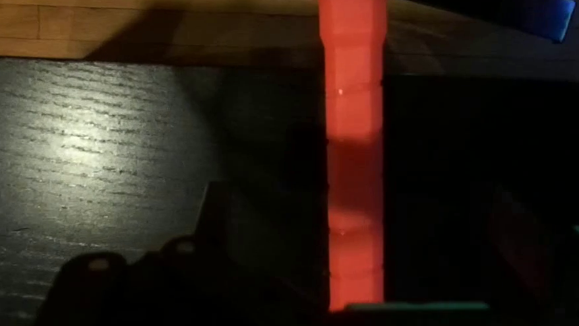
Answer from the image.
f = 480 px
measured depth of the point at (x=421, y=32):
0.945 m
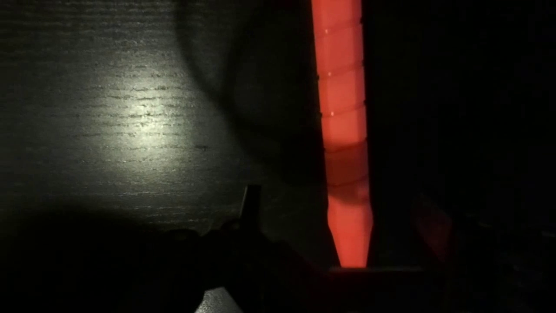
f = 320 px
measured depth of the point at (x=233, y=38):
0.178 m
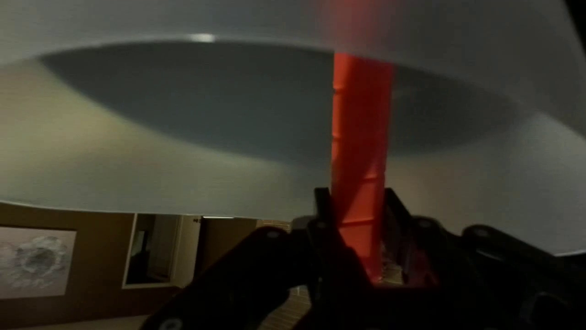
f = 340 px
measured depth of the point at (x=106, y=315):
5.196 m
